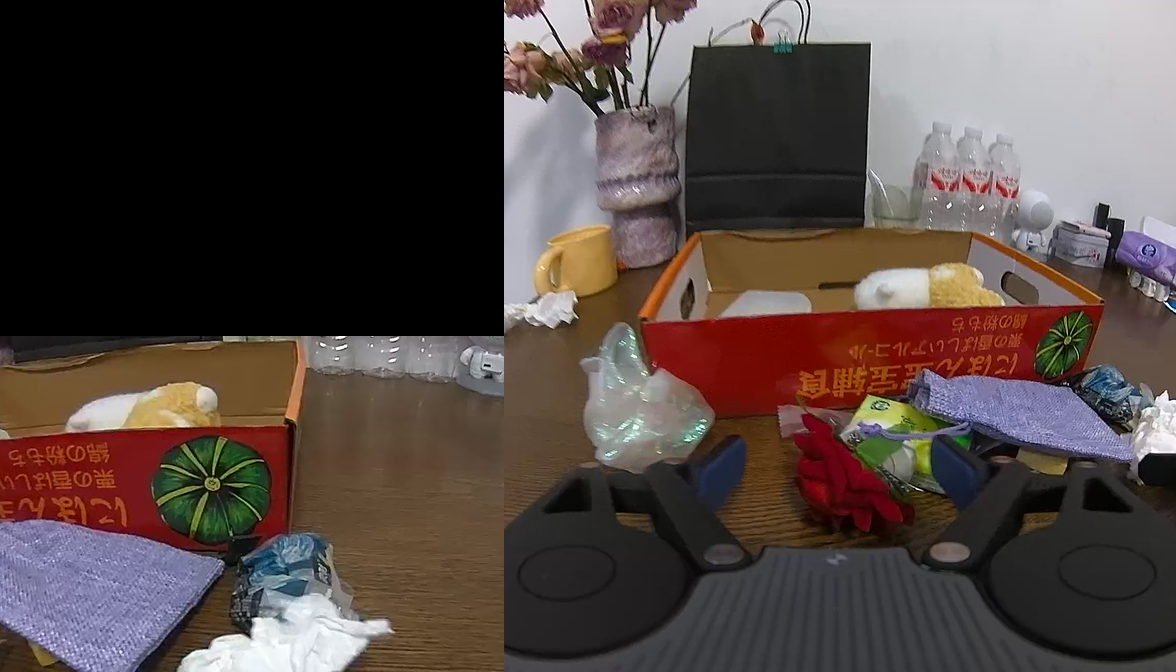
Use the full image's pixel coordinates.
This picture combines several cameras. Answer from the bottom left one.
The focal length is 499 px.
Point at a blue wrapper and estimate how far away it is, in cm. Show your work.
Position in the image: (286, 573)
Edges: (234, 588), (337, 573)
Apparent size = sqrt((337 - 234)^2 + (588 - 573)^2) = 104 px
True size: about 4.7 cm
Distance from the camera = focal length * true size / apparent size = 499 * 4.7 / 104 = 22.6 cm
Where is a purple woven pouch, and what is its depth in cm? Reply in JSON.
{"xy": [79, 590], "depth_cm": 20.6}
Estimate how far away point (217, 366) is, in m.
0.417
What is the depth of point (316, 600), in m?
0.173
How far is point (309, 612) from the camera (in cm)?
16.8
